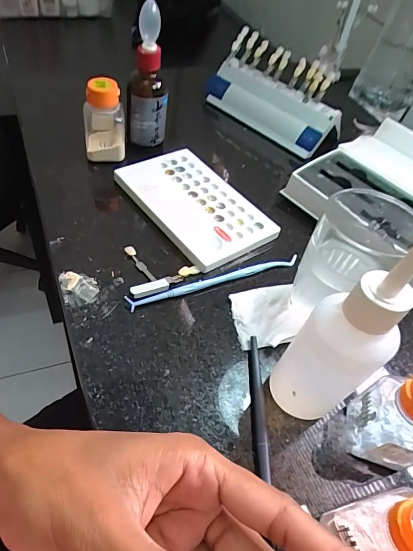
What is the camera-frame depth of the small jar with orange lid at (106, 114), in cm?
39.5
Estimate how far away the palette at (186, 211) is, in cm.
37.5
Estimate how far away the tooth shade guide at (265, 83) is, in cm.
47.2
